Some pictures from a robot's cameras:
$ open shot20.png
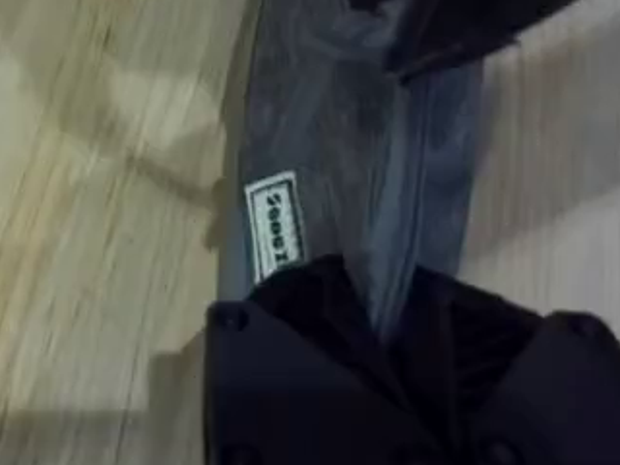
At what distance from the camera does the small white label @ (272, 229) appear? 21.7 centimeters or so.
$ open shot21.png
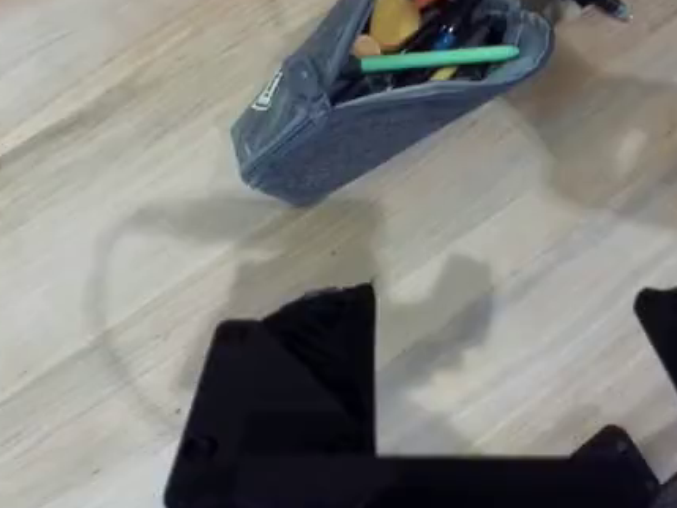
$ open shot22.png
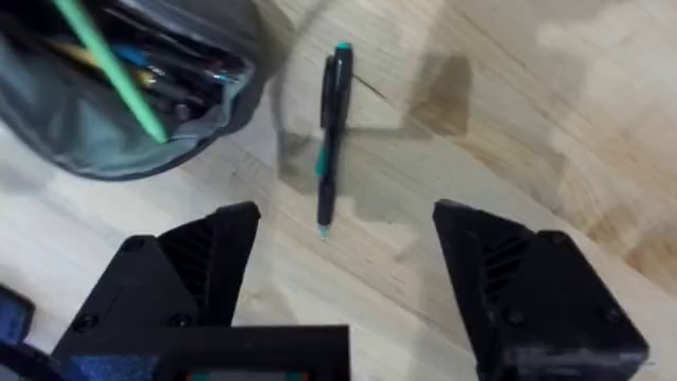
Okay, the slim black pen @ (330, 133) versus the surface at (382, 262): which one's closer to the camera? The slim black pen @ (330, 133), by the look of it.
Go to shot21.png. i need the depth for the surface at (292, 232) I'd say 42.6 centimeters.
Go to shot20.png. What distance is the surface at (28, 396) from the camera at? About 22.9 centimeters from the camera.
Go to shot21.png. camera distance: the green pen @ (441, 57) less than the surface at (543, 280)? Yes.
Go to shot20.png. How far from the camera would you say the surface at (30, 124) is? Its depth is about 25.8 centimeters.
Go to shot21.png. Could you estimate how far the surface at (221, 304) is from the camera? 42.1 centimeters, roughly.
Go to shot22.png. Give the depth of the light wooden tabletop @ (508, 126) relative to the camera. Maybe 24.5 centimeters.
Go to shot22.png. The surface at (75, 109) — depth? 22.2 centimeters.
